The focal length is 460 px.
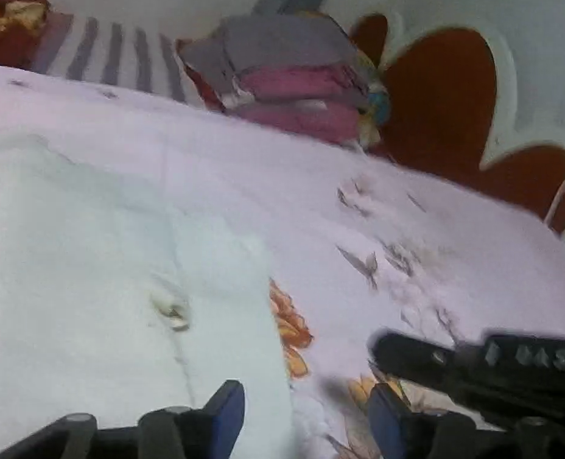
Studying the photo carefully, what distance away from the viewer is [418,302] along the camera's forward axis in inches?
16.50

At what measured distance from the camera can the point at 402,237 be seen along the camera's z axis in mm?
510

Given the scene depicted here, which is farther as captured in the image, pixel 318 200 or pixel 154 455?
pixel 318 200

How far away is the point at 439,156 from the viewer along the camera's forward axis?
4.539 feet

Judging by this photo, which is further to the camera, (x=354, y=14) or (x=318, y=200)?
(x=354, y=14)

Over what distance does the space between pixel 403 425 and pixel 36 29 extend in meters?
1.262

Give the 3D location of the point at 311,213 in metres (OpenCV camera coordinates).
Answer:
(0.028, -0.016, 0.450)

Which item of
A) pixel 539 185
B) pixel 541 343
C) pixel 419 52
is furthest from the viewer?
pixel 419 52

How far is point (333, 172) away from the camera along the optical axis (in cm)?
54.6

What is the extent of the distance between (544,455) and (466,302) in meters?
0.418

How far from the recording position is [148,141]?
0.408m

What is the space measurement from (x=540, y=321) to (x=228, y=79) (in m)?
1.173

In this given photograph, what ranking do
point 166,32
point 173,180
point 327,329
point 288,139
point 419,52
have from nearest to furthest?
1. point 327,329
2. point 173,180
3. point 288,139
4. point 419,52
5. point 166,32

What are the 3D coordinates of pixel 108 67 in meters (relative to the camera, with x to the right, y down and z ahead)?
(-0.518, -0.492, 1.218)

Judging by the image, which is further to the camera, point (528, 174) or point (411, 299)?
point (528, 174)

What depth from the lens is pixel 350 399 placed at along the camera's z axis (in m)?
0.280

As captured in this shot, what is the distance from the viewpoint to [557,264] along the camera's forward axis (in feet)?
2.438

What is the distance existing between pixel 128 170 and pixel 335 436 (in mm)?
258

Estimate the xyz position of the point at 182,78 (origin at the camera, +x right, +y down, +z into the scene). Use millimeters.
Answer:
(-320, -486, 1365)

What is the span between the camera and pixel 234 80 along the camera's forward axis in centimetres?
137.1

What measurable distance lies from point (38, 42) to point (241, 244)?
1.142m

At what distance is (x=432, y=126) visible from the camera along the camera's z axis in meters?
1.426

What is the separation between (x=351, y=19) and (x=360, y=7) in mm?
72
